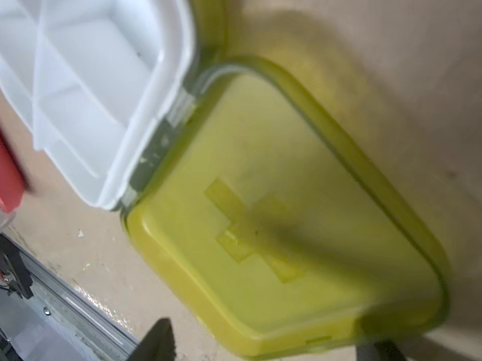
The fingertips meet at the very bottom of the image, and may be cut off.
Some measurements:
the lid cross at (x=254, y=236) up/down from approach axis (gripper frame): 2.3 cm up
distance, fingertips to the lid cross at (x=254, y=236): 2.8 cm
